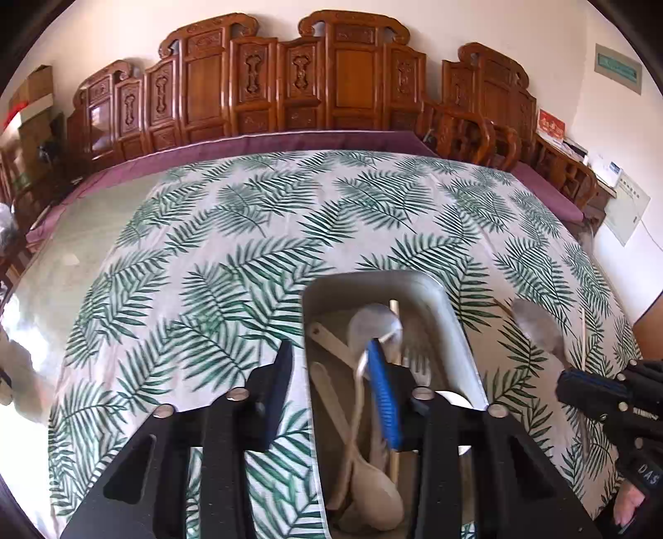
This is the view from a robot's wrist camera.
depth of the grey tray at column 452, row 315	7 in
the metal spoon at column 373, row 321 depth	7 in
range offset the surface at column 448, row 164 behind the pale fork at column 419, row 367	14 in
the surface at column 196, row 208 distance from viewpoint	15 in
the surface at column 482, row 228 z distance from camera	14 in
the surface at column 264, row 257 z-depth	12 in
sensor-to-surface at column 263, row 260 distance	12 in
